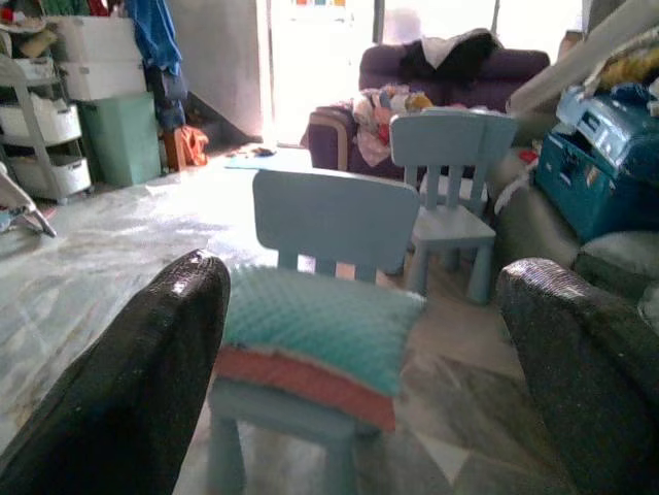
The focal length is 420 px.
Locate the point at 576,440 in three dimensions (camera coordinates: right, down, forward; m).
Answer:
(0.044, 0.035, 0.075)

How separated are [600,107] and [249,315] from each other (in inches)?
40.13

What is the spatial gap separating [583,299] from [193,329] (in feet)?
0.232

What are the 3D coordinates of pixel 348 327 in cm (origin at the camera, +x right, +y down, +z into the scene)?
(3.1, 14.5, 72.9)

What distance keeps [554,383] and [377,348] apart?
0.645 meters

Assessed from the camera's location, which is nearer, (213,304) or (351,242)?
(213,304)

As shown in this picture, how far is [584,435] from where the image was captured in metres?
0.072

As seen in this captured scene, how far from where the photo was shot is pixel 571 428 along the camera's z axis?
76 mm

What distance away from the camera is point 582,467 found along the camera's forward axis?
0.241 feet

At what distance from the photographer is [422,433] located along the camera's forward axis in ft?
3.573

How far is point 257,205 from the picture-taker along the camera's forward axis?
954 millimetres

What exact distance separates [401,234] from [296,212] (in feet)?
0.773

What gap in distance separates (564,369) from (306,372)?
2.333 feet

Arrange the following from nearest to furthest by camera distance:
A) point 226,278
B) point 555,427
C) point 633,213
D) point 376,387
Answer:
point 555,427, point 226,278, point 376,387, point 633,213

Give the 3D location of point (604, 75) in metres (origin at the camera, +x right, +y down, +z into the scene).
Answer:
(0.767, -0.470, 1.164)

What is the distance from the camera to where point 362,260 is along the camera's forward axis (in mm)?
918

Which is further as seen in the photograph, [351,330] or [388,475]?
[388,475]

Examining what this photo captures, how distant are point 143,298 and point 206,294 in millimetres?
12

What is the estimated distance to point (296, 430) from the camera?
76.7 cm

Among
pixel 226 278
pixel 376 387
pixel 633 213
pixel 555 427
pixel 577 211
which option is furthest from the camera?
pixel 577 211

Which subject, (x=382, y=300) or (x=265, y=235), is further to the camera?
(x=265, y=235)

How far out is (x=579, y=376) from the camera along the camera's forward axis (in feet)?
0.238

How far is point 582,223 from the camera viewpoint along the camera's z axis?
102.6 cm
